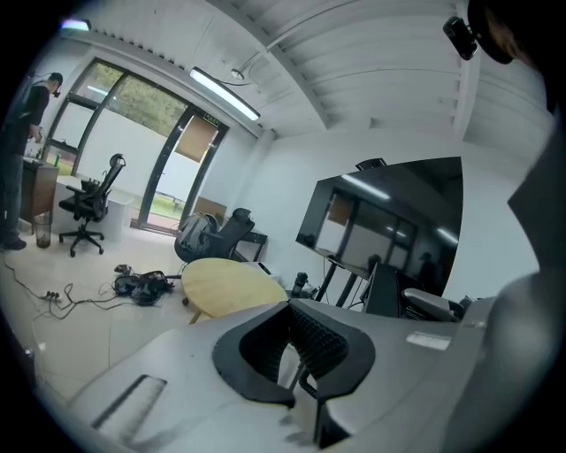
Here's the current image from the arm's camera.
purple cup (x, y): no purple cup in this image
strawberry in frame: no
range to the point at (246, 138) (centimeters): 239
